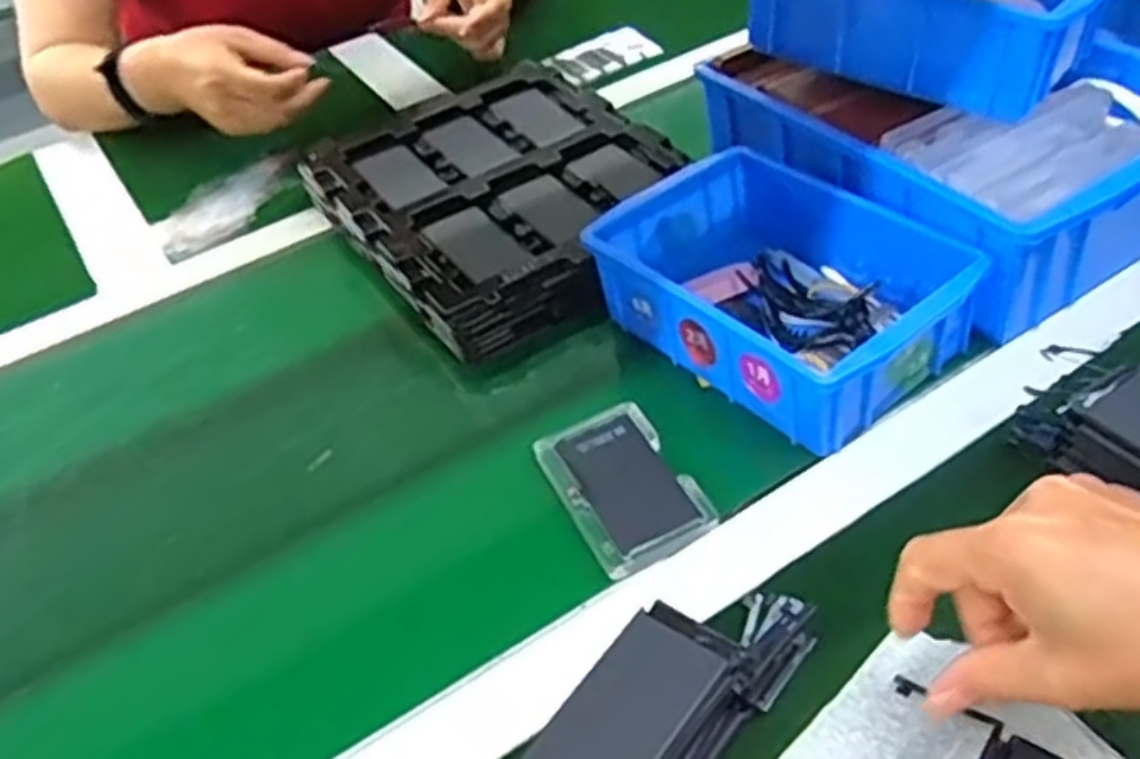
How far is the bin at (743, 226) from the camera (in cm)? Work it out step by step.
Opposite edges: (646, 190), (931, 379)
Actual size ≈ 19.7 cm
Size in pixels = √((931 − 646)² + (379 − 190)²) = 342 px
Focal length ≈ 970 px
Depth = focal length × actual size ÷ size in pixels = 970 × 19.7 ÷ 342 = 55.9 cm
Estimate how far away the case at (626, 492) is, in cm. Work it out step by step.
Opposite edges: (586, 419), (670, 555)
Actual size ≈ 8.3 cm
Size in pixels = √((670 − 586)² + (555 − 419)²) = 160 px
Depth = focal length × actual size ÷ size in pixels = 970 × 8.3 ÷ 160 = 50.3 cm
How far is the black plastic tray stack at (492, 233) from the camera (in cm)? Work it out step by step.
Opposite edges: (412, 107), (601, 313)
Actual size ≈ 20.2 cm
Size in pixels = √((601 − 412)² + (313 − 107)²) = 280 px
Depth = focal length × actual size ÷ size in pixels = 970 × 20.2 ÷ 280 = 70.0 cm
